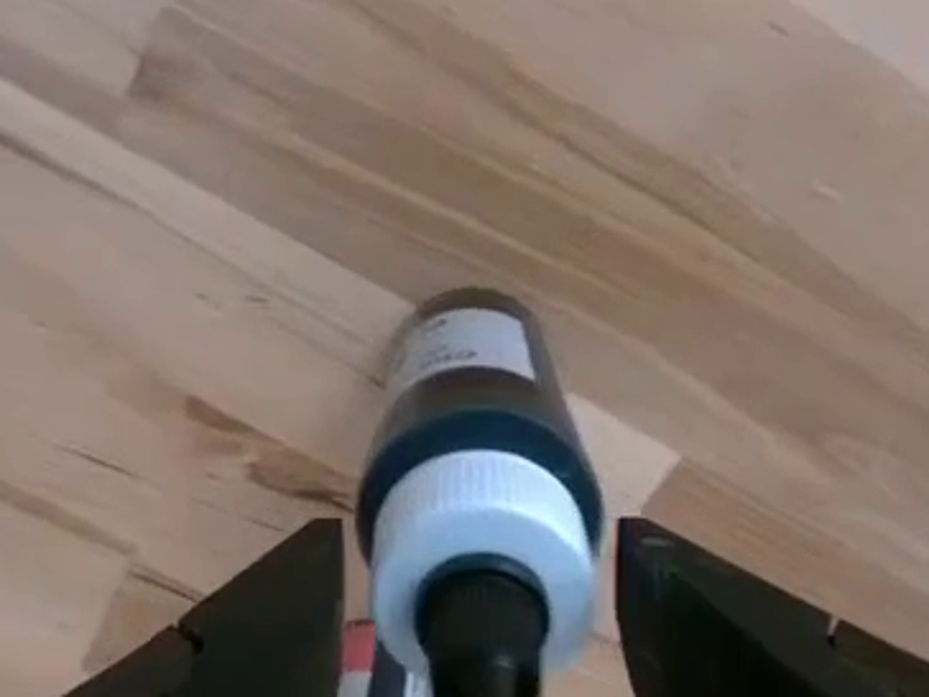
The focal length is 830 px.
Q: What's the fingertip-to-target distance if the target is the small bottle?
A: 1.9 centimeters
